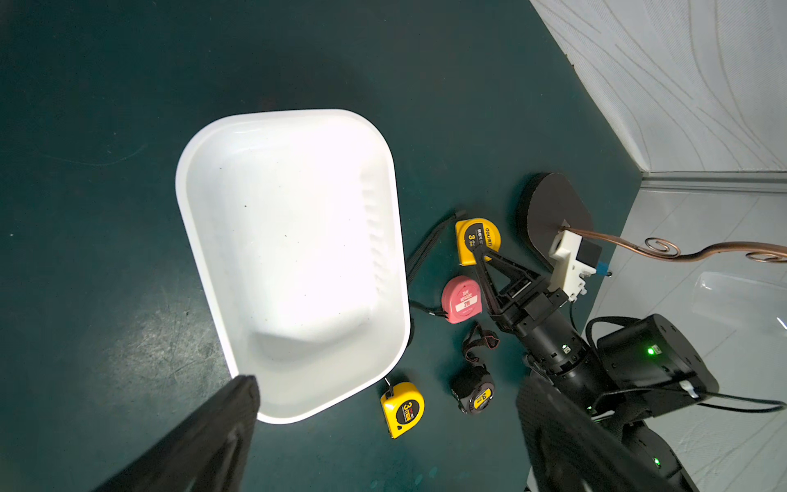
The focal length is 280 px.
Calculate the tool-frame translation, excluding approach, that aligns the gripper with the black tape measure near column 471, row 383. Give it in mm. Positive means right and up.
121, -275
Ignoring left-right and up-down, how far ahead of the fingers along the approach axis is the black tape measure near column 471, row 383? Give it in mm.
210
